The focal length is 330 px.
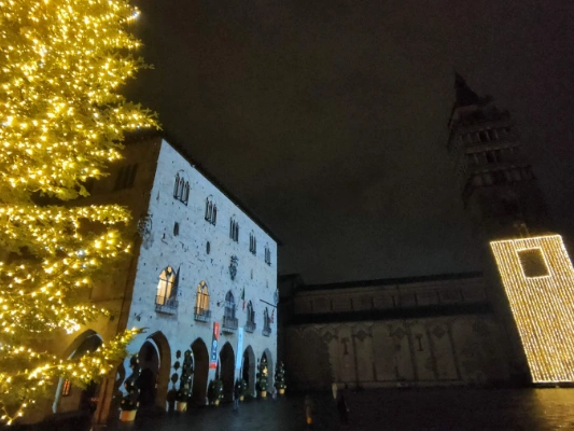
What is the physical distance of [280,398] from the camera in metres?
28.4

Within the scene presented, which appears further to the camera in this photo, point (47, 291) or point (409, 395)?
point (409, 395)

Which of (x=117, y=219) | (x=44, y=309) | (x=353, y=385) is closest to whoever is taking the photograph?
(x=44, y=309)

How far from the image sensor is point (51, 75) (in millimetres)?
7136

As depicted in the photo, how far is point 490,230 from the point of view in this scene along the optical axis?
33.6 metres

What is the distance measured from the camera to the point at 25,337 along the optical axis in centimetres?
783

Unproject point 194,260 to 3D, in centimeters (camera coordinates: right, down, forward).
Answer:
(-642, 309, 2326)

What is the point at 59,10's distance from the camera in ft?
24.3

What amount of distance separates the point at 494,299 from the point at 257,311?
931 inches

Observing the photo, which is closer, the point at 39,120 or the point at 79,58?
the point at 39,120

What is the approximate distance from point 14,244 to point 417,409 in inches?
683

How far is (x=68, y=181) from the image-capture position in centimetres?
783

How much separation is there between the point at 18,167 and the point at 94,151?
5.04 ft

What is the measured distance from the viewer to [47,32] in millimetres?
7239

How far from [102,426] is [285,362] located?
32.7 metres

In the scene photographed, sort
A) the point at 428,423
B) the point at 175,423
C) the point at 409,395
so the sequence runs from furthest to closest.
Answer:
the point at 409,395 > the point at 175,423 > the point at 428,423

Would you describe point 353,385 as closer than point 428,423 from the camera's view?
No

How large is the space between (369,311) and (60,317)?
126ft

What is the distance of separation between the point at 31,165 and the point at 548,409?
767 inches

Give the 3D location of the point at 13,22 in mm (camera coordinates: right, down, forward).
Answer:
(-5332, -3780, 6517)

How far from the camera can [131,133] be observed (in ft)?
72.5

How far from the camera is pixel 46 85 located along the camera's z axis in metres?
7.20

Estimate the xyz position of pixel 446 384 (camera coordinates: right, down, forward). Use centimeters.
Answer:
(1627, 1714, 3357)
